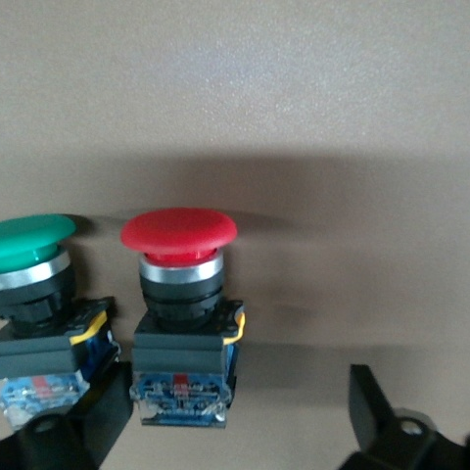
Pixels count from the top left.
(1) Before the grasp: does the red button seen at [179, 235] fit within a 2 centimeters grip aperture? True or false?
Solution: False.
